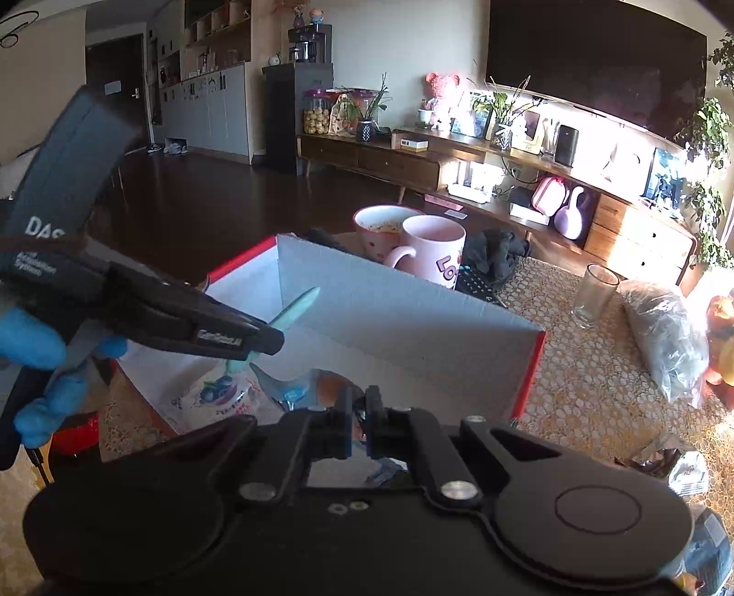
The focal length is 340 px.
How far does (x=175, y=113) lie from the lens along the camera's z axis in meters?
3.38

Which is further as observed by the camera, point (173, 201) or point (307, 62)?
point (173, 201)

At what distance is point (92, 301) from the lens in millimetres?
98

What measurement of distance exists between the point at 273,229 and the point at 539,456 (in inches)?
73.55

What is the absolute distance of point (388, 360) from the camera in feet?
1.16

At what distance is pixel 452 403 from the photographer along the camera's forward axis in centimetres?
31.5

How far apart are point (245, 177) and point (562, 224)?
2348 millimetres

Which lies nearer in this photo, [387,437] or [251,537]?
[251,537]

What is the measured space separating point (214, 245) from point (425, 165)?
1.23 meters

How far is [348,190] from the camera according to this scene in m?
2.23

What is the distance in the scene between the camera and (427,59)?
165.4cm

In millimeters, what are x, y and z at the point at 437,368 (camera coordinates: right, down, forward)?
(74, 53, 321)

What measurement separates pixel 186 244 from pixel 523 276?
173.1 centimetres

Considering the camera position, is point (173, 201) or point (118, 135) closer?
point (118, 135)

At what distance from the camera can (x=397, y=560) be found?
0.134ft

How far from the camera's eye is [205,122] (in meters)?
3.00

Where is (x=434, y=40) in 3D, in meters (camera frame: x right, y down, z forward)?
(0.449, -1.661, 1.546)

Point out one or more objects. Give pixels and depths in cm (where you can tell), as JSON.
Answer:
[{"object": "box", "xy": [390, 317], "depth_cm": 32.2}, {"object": "printed packet", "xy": [216, 399], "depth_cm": 25.8}, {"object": "crinkled silvery snack wrapper", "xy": [294, 390]}, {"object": "green stick", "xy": [298, 303]}]
